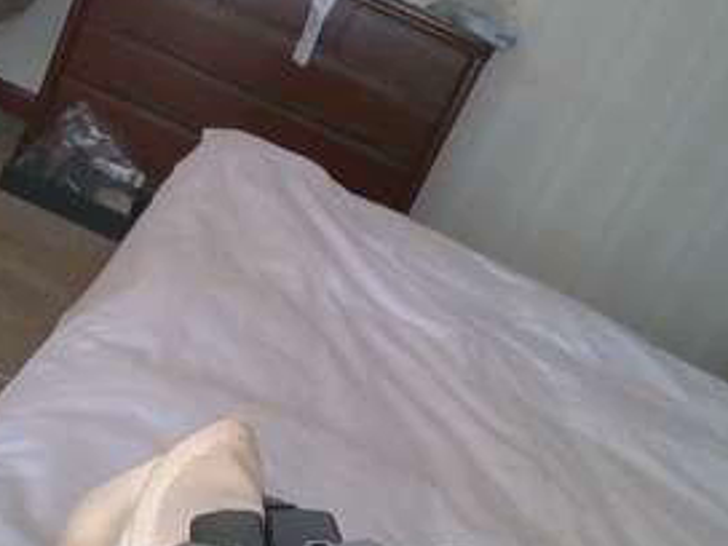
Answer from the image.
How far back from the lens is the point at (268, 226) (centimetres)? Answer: 130.5 cm or so.
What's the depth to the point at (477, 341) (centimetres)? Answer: The depth is 127.9 cm.
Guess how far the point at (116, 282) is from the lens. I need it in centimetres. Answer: The point at (116, 282) sits about 97.0 cm away.
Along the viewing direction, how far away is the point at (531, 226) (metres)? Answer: Roughly 3.743 m.
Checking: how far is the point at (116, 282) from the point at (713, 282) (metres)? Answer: I get 3.173 m.
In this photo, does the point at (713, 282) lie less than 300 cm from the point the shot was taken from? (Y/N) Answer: N.
